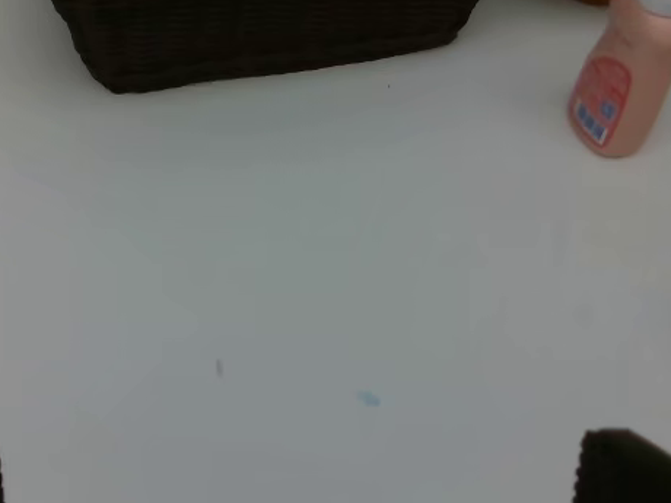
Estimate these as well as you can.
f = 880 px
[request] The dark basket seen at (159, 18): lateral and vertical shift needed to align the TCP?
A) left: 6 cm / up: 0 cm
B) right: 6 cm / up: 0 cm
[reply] A)
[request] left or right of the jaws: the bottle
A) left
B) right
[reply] B)
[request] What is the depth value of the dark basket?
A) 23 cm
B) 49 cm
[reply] B)
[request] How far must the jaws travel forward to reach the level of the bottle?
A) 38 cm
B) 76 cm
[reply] A)
